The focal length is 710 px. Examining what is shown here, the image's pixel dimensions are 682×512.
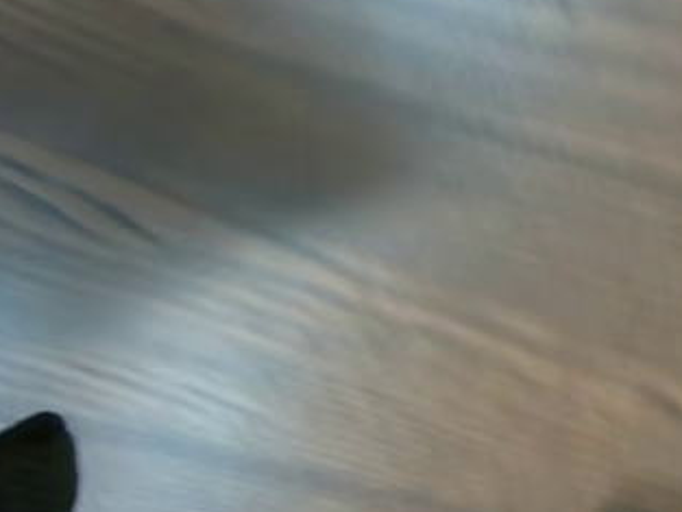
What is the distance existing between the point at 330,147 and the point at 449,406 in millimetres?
99

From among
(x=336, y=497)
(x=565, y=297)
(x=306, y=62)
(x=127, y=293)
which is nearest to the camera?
(x=306, y=62)

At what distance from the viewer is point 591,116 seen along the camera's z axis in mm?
194

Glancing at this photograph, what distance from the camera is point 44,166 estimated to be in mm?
177

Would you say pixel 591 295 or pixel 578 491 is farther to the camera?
pixel 578 491

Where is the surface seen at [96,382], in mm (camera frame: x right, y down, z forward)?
(-66, 34, 207)

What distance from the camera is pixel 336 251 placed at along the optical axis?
0.20 meters

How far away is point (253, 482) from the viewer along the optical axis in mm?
234

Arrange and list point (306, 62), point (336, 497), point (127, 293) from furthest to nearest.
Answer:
point (336, 497) > point (127, 293) > point (306, 62)

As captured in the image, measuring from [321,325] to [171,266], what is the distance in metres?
0.05

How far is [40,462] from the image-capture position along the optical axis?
0.309 ft

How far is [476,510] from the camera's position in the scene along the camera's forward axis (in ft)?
0.85

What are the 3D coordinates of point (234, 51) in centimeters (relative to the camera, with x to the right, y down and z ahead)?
(-2.5, -4.9, 17.1)

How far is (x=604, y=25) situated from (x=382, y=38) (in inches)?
2.45

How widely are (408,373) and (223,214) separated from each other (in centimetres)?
7.8

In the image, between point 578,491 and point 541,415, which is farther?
point 578,491

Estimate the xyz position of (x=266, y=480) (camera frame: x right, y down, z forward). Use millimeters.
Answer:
(-22, 71, 234)

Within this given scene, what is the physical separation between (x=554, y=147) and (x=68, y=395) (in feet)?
0.50

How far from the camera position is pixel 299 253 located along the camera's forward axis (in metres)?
0.20

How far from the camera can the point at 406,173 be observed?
0.19 metres

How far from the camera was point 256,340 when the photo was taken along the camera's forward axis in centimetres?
21.0

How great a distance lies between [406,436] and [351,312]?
0.05m

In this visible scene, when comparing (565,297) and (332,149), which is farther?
(565,297)
